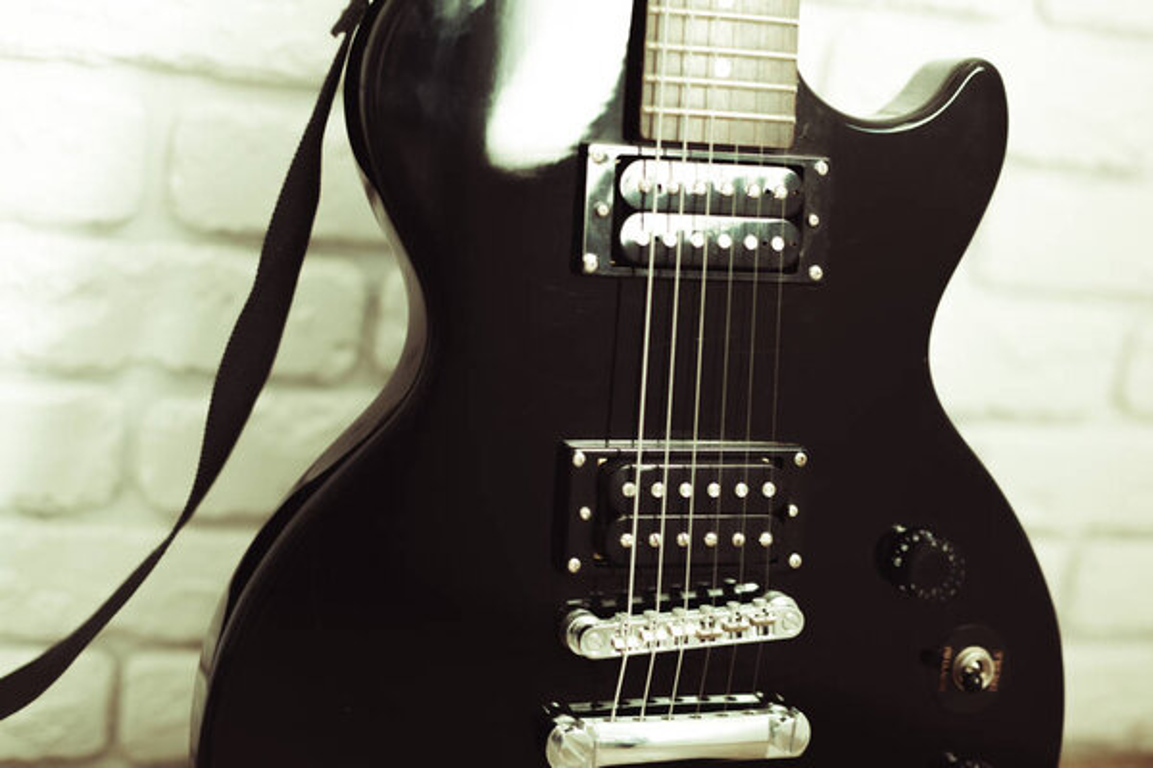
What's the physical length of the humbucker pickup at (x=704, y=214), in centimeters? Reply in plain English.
Taking its longest dimension, the humbucker pickup at (x=704, y=214) measures about 8.5 cm.
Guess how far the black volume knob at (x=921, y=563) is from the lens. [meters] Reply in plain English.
The camera sees the black volume knob at (x=921, y=563) at a depth of 0.673 m.
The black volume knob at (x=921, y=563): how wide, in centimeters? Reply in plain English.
The physical width of the black volume knob at (x=921, y=563) comes out to 2.4 cm.
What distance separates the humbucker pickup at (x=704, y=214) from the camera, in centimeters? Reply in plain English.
Measured from the camera, the humbucker pickup at (x=704, y=214) is 65.7 cm away.
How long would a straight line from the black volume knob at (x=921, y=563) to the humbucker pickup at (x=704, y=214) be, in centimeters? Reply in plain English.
The real-world distance between the black volume knob at (x=921, y=563) and the humbucker pickup at (x=704, y=214) is approximately 14.7 cm.
